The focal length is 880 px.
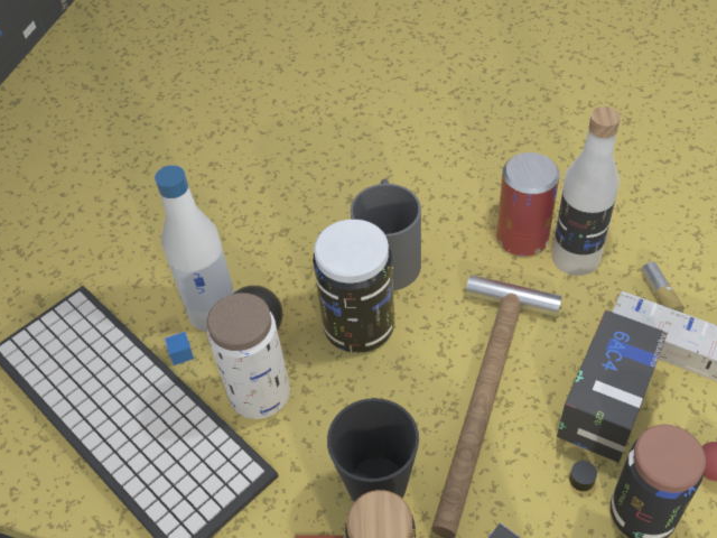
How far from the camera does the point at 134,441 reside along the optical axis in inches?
37.30

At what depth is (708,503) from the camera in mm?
881

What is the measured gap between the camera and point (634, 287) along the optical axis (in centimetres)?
105.2

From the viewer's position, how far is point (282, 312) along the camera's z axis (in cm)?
102.3

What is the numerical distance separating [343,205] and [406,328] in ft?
0.698

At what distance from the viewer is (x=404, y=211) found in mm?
1063

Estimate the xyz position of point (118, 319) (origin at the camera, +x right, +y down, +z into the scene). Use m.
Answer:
(-0.282, 0.060, 1.052)

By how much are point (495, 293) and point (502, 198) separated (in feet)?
0.367

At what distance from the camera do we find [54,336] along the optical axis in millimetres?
1038

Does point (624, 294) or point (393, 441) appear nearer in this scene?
point (393, 441)

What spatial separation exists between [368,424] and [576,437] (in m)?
0.221

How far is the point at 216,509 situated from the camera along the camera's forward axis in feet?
2.933

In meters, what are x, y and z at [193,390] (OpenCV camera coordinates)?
(-0.185, 0.136, 1.001)

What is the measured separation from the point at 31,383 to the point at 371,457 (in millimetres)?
389

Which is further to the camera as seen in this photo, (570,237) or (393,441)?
(570,237)

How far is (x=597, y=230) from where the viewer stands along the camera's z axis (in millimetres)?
1004

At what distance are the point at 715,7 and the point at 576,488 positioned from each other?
0.871m

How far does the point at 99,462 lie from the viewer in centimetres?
93.8

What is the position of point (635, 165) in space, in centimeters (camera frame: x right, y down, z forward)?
(37.3, -14.0, 117.7)

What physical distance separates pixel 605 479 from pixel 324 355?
13.27 inches
